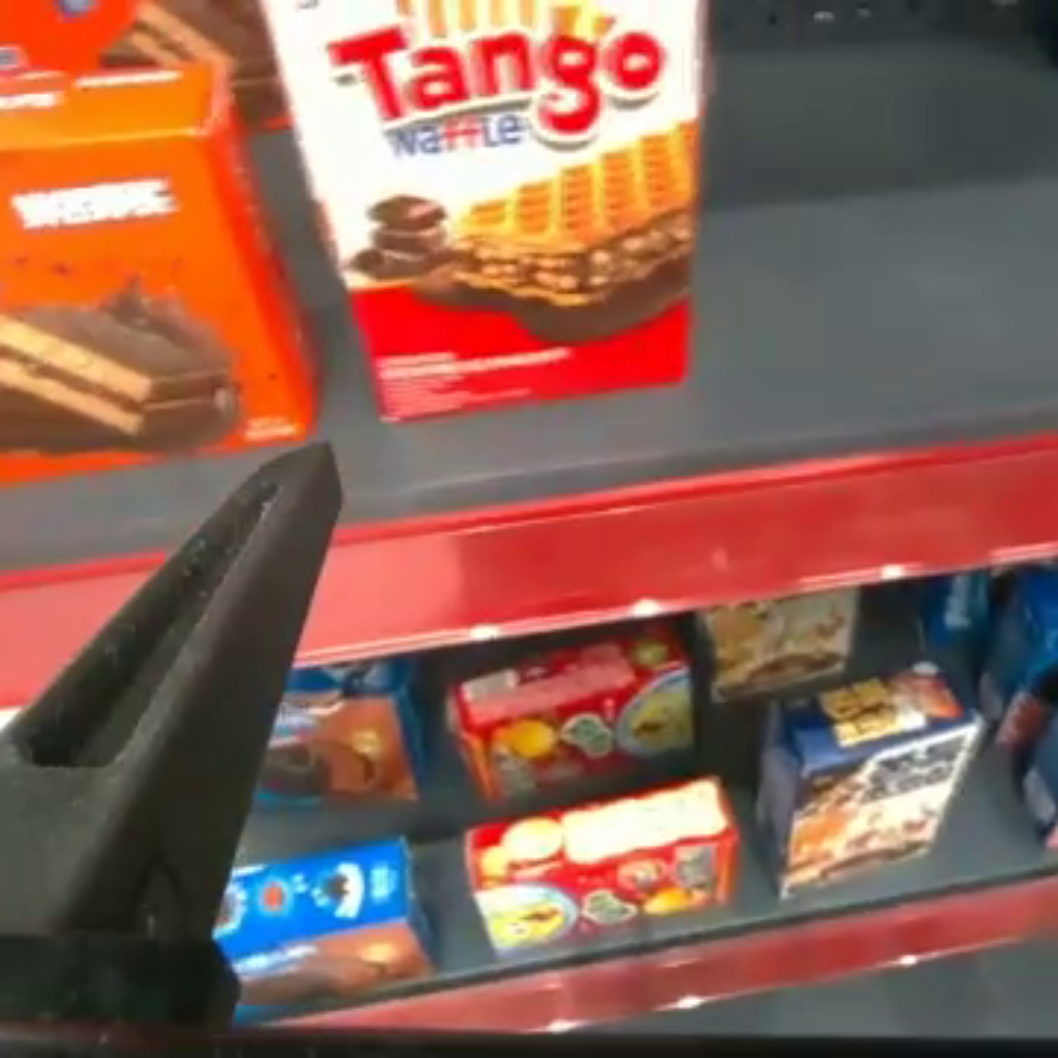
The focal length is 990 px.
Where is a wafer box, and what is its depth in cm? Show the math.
Location: (495, 113)
Edge pixels: (321, 210), (692, 210)
Span in the image = 692 - 321 = 371 px
Actual span ≈ 9.4 cm
Distance from the camera = focal length × actual span / span in the image = 990 × 9.4 / 371 = 25.1 cm
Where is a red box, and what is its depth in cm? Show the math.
Location: (618, 862)
Edge pixels: (474, 893), (735, 836)
Span in the image = √((735 - 474)² + (893 - 836)²) = 267 px
Actual span ≈ 14.2 cm
Distance from the camera = focal length × actual span / span in the image = 990 × 14.2 / 267 = 52.7 cm
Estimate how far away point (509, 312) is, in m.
0.271
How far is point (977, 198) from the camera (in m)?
0.389
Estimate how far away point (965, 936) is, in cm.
61.8
